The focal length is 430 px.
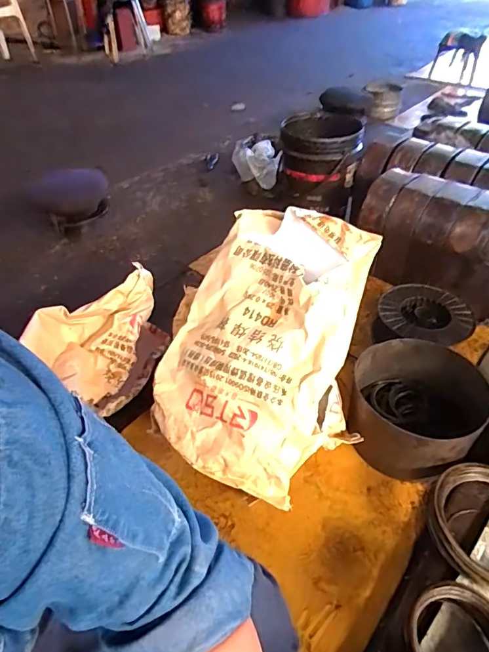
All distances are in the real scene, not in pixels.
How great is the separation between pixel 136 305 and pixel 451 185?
0.914 m

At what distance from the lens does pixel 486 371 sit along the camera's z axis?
1039 mm

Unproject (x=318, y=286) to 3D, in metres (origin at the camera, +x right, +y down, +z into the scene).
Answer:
(0.139, -0.074, 0.796)

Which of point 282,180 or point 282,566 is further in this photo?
point 282,180

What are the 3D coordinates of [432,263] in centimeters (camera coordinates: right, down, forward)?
(51.2, -17.1, 116.0)

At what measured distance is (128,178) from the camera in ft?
6.060

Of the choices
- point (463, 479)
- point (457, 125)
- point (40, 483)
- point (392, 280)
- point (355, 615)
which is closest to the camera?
point (40, 483)

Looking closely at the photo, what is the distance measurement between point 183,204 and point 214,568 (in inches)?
60.29

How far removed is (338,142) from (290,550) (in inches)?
43.17

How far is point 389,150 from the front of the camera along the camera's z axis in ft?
4.514

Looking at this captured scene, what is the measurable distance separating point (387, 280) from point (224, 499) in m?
0.776

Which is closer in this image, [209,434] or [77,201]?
[209,434]

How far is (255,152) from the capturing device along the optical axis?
161.8 cm

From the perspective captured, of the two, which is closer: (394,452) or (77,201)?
(394,452)

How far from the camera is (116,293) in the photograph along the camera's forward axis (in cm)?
96.5

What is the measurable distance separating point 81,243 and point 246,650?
1449mm

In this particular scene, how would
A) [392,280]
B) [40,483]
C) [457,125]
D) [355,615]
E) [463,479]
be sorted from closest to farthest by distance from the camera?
[40,483] → [355,615] → [463,479] → [392,280] → [457,125]

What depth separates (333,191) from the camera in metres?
1.401

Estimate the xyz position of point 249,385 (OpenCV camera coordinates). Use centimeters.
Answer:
(0.9, 10.9, 78.5)

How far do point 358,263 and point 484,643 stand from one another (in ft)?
2.130

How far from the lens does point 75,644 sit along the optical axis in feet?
1.286

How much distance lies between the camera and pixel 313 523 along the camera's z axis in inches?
32.57

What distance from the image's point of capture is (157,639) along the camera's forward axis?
28.2 centimetres
